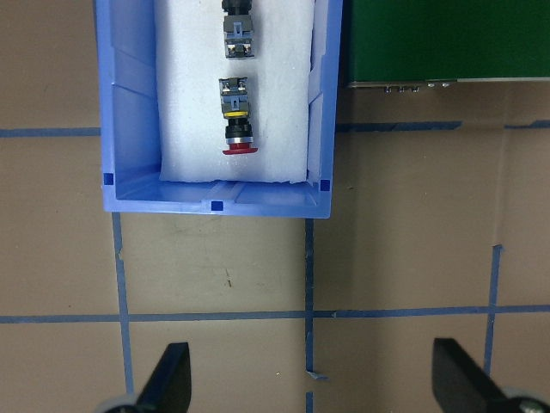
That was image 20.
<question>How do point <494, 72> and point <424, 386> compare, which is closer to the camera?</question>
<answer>Point <494, 72>.</answer>
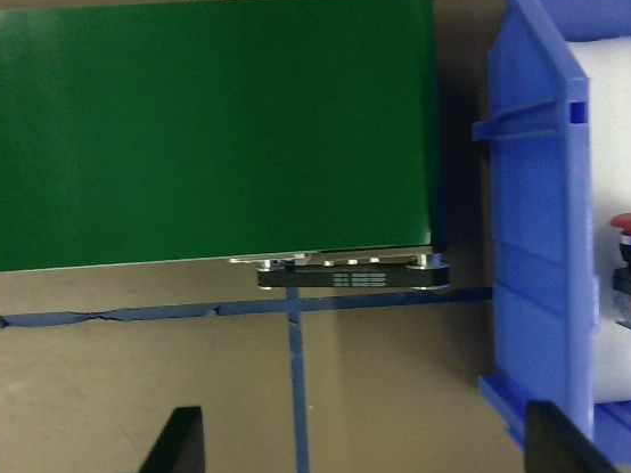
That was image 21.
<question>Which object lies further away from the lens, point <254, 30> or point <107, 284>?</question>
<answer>Farther: point <107, 284></answer>
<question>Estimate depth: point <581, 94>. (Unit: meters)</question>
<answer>About 0.252 metres.</answer>
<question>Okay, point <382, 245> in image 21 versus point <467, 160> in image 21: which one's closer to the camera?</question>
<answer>Point <382, 245> in image 21 is in front.</answer>
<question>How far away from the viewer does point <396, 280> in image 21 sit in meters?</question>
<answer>Somewhere near 0.325 metres.</answer>
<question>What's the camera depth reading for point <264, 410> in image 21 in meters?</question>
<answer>That's 0.398 metres.</answer>
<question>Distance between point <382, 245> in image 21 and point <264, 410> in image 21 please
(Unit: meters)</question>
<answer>~0.170 metres</answer>
